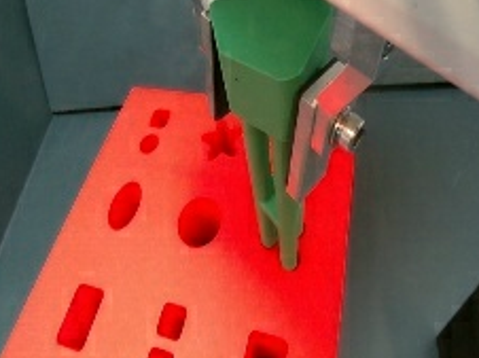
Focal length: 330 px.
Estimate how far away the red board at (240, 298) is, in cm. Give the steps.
Physical size: about 22.8 cm
Edge pixels: (67, 220), (338, 342)
Size in the image = sqrt((338 - 67)^2 + (342 - 220)^2) = 297 px
Distance from the camera = focal length * physical size / size in the image = 330 * 22.8 / 297 = 25.3 cm
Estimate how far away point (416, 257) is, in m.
0.280
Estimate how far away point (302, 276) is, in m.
0.232
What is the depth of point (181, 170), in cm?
29.0
